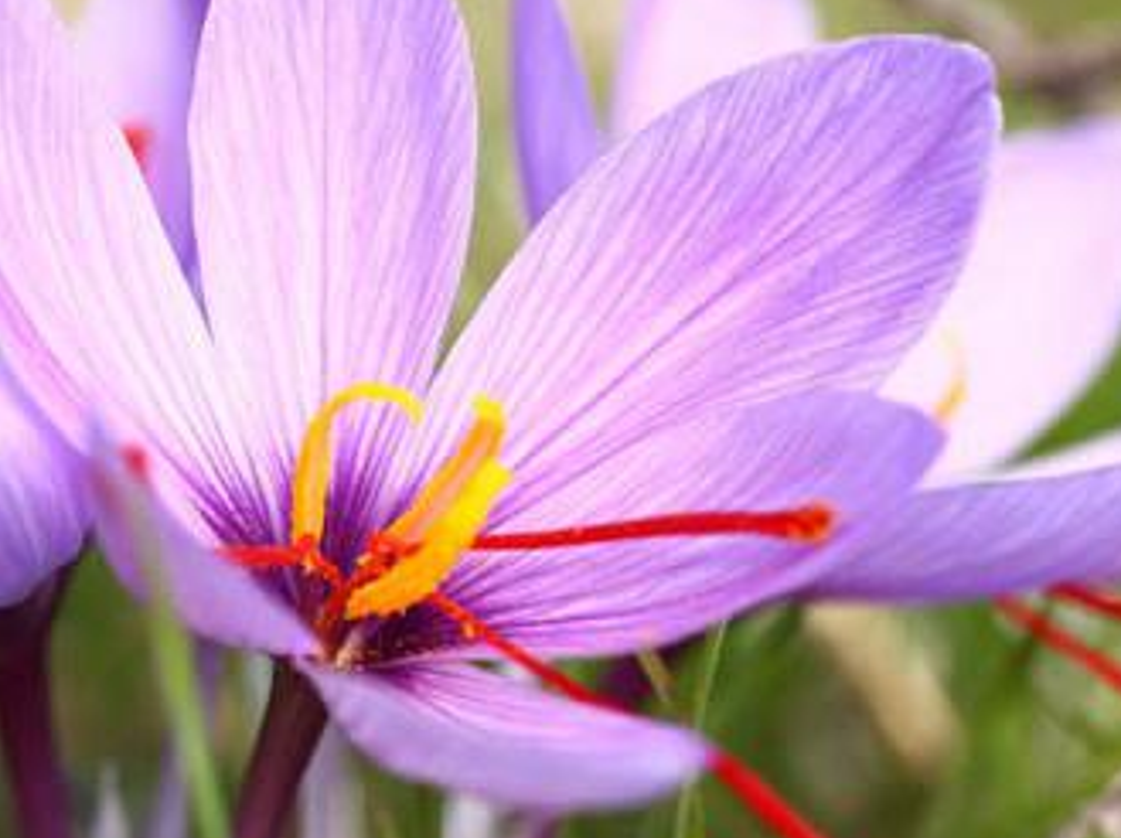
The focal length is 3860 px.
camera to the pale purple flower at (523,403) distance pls 21 centimeters.
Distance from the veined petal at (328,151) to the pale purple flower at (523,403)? 2 centimeters.
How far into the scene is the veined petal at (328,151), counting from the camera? 21 centimeters.
